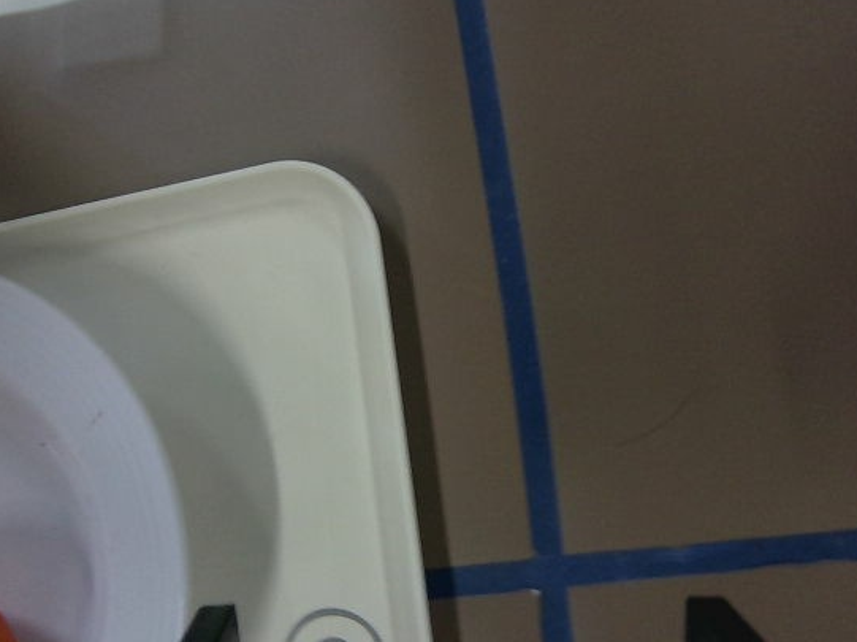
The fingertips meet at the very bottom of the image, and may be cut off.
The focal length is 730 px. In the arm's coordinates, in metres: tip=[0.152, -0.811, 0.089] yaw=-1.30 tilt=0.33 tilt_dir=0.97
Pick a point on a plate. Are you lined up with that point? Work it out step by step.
Plate: at (35, 500)
Spot straight below the gripper: (496, 568)
Error right in the picture ~ -0.166 m
Error up in the picture ~ 0.024 m
Picture right, in the arm's axes = (cos(yaw), sin(yaw)) = (cos(-1.30), sin(-1.30)) = (0.267, -0.964)
Picture up, in the arm's axes = (-sin(yaw), cos(yaw)) = (0.964, 0.267)
Move = error right * picture right + error up * picture up = -0.166 * (0.267, -0.964) + 0.024 * (0.964, 0.267) = (-0.021, 0.166) m
Target = tip + move = (0.152, -0.811) + (-0.021, 0.166) = (0.131, -0.645) m
Distance to move = sqrt((-0.021)**2 + 0.166**2) = 0.167 m
Lined up (within 0.02 m)? 0.167 >= 0.02, so no
